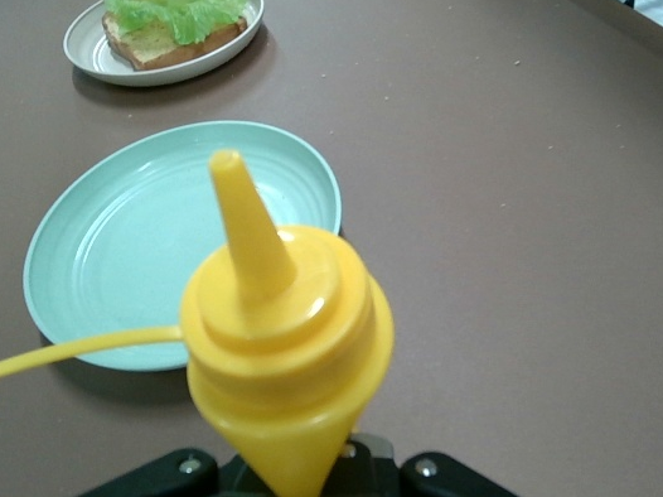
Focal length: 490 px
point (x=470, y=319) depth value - 28 centimetres
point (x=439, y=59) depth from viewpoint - 44 centimetres
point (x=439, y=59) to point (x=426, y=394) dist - 31 centimetres
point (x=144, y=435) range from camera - 26 centimetres
